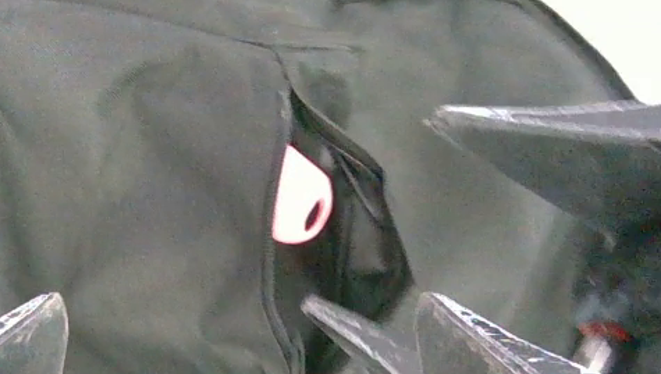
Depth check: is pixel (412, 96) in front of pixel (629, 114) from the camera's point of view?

no

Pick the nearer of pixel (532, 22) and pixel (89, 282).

pixel (89, 282)

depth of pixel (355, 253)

326 mm

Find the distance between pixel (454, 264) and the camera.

346 mm

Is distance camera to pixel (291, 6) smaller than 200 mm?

no

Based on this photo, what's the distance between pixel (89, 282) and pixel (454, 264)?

198 mm

